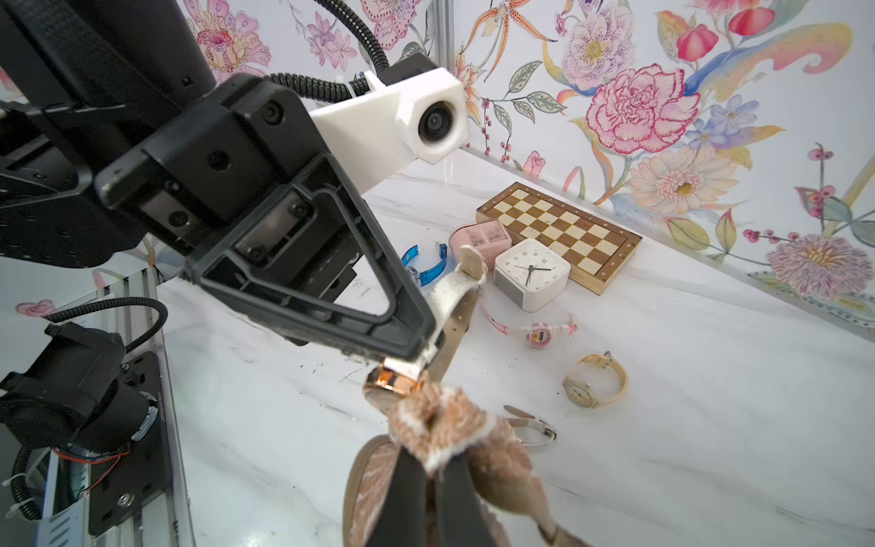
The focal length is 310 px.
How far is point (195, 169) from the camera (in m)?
0.096
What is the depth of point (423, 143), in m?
0.149
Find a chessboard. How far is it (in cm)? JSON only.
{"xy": [597, 245], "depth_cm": 47.7}
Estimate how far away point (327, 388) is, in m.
0.392
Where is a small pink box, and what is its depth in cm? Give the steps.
Location: (487, 236)
Edges: (461, 227), (497, 256)
Span in pixels = √((497 - 461)² + (256 - 227)²) = 46 px
Physical span ≈ 7.4 cm
Depth = focal length · physical span / span in pixels = 310 · 7.4 / 46 = 49.9 cm
